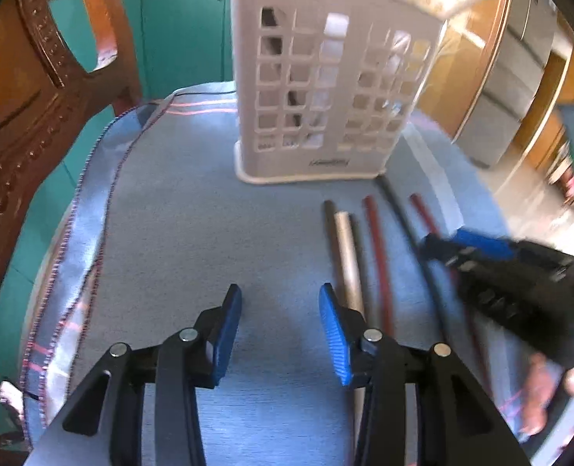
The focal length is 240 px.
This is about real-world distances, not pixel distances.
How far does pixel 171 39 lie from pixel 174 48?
53 millimetres

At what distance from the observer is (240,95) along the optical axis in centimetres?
12.7

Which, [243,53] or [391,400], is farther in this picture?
[243,53]

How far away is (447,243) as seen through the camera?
0.440 feet

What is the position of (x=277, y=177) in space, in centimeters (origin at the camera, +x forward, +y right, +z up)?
(18.7, -0.7, 4.4)

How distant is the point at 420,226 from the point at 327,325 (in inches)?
5.04

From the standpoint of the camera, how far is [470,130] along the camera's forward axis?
1.05 m

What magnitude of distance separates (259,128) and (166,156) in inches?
3.51

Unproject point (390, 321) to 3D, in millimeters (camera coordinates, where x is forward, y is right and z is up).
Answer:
(128, 63, -54)

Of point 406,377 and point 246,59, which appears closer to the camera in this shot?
point 406,377

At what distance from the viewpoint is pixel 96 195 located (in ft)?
0.50

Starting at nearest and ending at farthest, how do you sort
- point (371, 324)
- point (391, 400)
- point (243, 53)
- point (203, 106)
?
point (391, 400) → point (243, 53) → point (371, 324) → point (203, 106)

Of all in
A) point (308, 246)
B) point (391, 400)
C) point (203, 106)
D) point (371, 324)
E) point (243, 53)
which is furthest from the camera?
point (203, 106)

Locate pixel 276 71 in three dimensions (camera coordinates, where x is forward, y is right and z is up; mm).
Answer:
(116, -5, 93)

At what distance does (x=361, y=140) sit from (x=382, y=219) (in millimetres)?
63

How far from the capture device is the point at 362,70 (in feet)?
0.39

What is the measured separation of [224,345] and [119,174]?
0.15m

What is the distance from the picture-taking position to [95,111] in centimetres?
13.1

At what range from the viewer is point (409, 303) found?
13.7 centimetres

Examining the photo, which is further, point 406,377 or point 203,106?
point 203,106

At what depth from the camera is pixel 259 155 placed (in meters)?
0.17

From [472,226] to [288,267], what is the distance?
18.6 cm

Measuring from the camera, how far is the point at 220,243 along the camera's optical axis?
0.484 ft
